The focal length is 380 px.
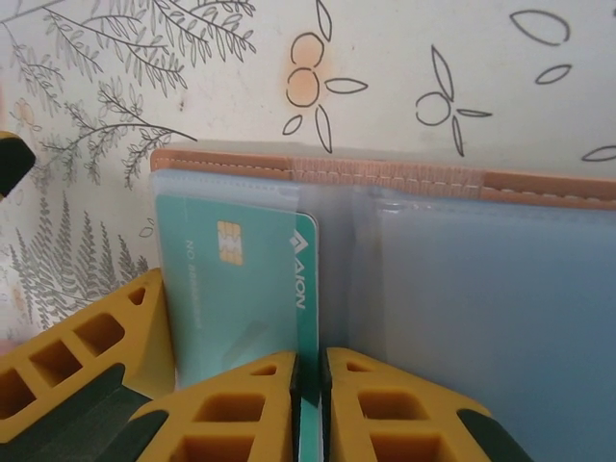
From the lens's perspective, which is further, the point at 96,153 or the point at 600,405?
the point at 96,153

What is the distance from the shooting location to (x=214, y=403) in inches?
2.75

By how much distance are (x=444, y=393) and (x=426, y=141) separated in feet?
0.158

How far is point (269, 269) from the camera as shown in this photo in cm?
9.1

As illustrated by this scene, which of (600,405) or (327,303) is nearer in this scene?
(600,405)

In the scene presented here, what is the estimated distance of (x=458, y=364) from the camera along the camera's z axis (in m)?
0.074

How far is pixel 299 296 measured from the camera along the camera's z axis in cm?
8.8

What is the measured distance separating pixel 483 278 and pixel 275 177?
0.050 metres

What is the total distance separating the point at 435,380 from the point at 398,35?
0.232 ft

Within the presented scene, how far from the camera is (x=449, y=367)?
0.248ft

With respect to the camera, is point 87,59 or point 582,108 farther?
point 87,59

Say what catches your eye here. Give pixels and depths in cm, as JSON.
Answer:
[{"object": "teal credit card", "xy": [241, 289], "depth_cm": 9.8}]

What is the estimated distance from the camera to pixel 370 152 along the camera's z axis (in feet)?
0.275

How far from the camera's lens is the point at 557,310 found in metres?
0.063

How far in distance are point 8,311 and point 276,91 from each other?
0.259 meters

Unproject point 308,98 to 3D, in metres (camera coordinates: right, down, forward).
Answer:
(0.000, -0.031, 0.090)

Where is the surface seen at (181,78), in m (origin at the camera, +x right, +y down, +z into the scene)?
(-0.038, -0.045, 0.112)

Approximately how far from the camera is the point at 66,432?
0.084 m
